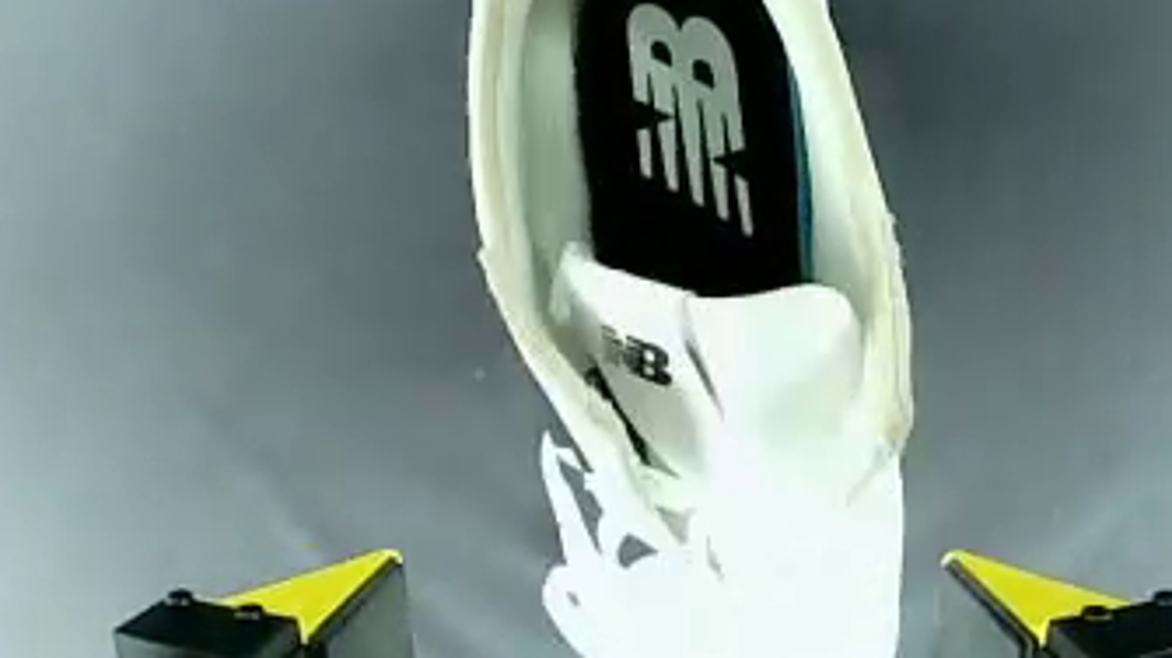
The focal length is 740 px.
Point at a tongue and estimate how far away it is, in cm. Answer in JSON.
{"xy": [718, 376], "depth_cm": 12.7}
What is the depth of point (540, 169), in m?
0.156
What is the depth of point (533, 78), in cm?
15.2
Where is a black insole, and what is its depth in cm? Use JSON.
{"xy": [694, 173], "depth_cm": 18.0}
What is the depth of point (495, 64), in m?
0.136
